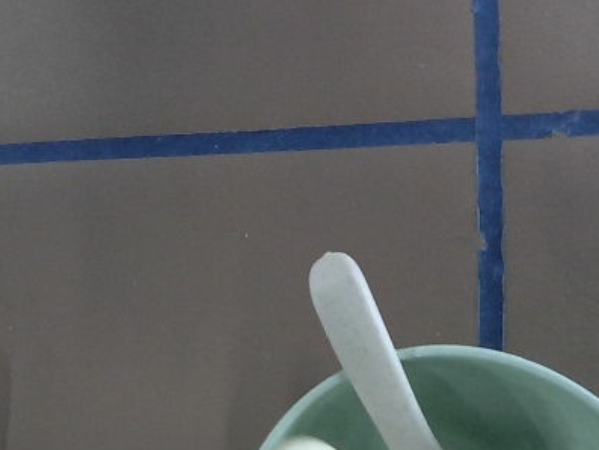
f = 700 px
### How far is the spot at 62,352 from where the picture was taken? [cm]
30.7 centimeters.

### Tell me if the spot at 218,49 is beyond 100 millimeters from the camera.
Yep.

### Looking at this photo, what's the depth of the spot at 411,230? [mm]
274 millimeters.

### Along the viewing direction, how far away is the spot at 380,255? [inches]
10.8 inches.

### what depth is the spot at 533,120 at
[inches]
10.5 inches.

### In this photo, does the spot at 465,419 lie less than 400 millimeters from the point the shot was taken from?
Yep.

